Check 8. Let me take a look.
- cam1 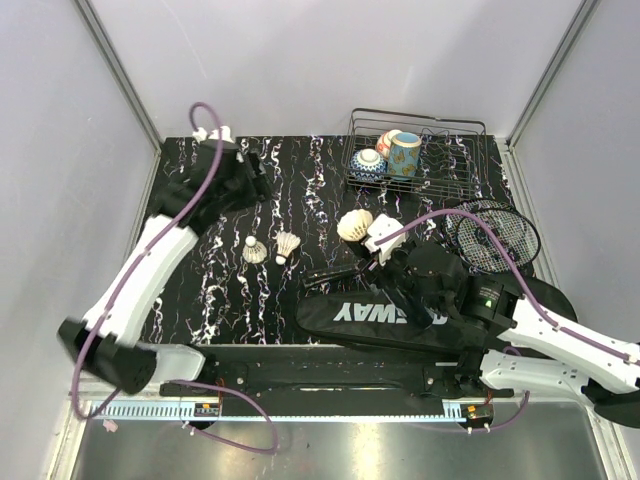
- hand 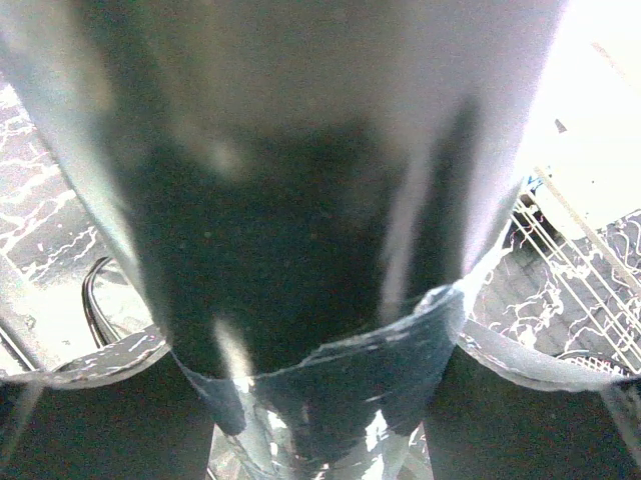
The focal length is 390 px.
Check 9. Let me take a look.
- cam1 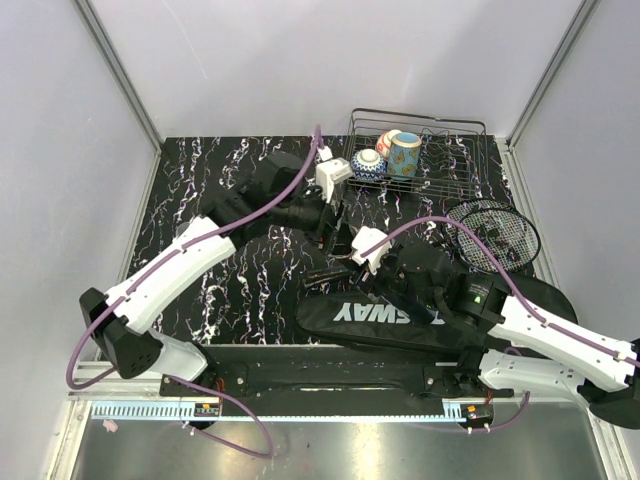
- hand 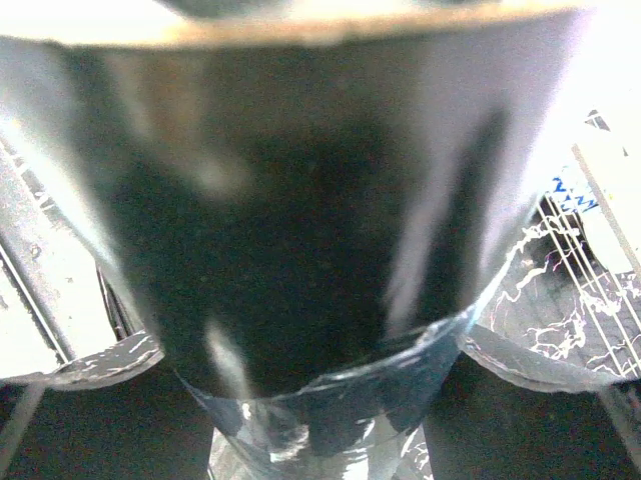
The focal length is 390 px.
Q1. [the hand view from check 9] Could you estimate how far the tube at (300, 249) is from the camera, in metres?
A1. 0.048 m

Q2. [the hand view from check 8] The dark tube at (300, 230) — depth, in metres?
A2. 0.050 m

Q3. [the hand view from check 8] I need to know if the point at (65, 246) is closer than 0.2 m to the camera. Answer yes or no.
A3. no

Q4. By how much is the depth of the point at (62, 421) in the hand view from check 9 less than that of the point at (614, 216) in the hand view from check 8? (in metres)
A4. 0.406 m

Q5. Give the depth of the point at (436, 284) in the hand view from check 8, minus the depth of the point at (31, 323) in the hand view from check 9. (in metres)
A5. -0.254 m

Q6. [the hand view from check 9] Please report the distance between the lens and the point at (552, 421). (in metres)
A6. 0.046 m

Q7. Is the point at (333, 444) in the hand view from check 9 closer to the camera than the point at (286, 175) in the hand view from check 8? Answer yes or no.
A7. no

